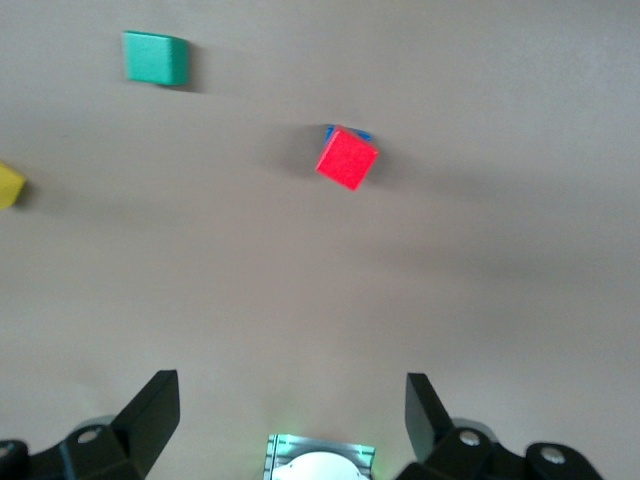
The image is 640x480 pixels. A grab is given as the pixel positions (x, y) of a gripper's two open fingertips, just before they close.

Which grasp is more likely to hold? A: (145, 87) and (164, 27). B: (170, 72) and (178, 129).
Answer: A

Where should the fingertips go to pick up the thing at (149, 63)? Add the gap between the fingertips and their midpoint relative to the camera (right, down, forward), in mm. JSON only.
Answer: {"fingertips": [[151, 16], [168, 98]], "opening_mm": 86, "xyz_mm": [-186, -210, 441]}

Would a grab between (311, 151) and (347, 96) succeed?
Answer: No

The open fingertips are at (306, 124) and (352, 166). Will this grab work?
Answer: No

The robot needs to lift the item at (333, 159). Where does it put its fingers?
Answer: [[318, 140], [373, 170]]

